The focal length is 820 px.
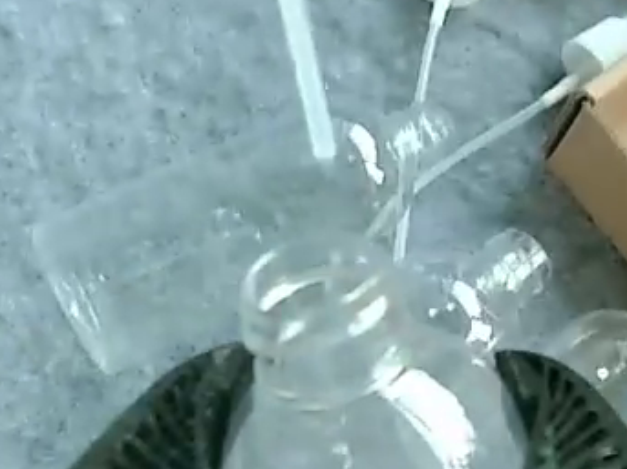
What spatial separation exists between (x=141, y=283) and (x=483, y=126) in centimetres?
11.2

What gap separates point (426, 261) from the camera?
0.776 ft

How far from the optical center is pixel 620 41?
9.43 inches

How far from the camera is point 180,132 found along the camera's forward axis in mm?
251

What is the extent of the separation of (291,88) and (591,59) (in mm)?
92

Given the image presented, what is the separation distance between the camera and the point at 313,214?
24.1cm

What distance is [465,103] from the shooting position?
0.26m

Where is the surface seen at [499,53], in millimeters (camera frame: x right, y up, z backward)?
(60, 59, -261)

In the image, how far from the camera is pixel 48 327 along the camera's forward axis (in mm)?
230

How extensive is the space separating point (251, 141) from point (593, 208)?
0.10 m

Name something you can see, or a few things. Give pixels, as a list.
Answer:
- clear open-necked bottle [329, 444]

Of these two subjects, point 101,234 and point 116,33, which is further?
point 116,33

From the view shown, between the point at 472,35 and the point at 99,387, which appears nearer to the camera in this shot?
the point at 99,387

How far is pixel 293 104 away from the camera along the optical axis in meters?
0.25

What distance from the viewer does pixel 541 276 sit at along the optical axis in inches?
9.14

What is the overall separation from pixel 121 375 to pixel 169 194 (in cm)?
5.3

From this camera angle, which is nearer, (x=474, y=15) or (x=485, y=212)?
(x=485, y=212)

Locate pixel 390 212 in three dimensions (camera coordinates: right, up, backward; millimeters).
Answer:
(23, 6, -241)
